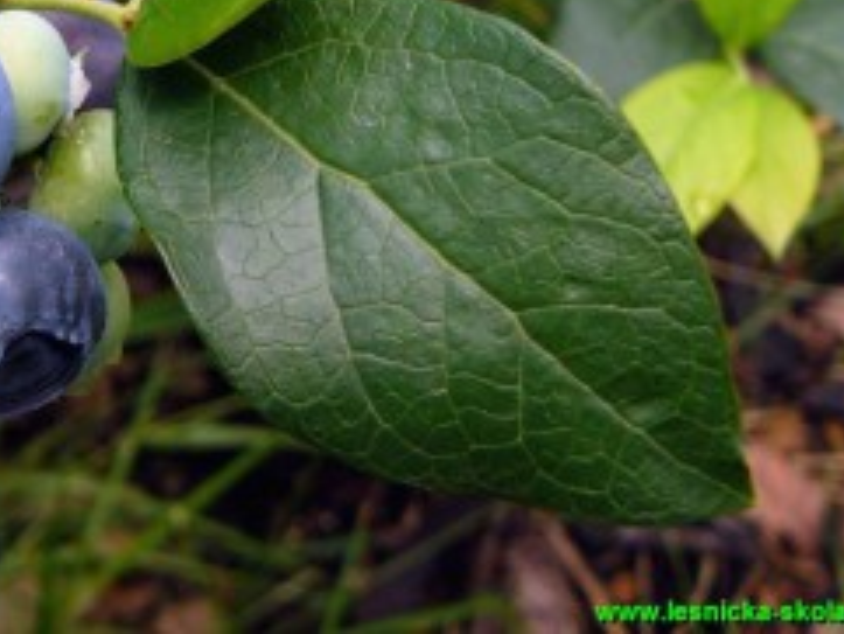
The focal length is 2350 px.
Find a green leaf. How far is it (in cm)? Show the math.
Location: (436, 253)
Edge pixels: (134, 71), (744, 485)
Span in the image = √((744 − 134)² + (485 − 71)²) = 737 px
True span ≈ 4.8 cm
Depth = focal length × true span ÷ span in the image = 2350 × 4.8 ÷ 737 = 15.3 cm
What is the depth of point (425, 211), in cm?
15.1
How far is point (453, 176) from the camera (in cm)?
15.1
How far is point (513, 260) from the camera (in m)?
0.149
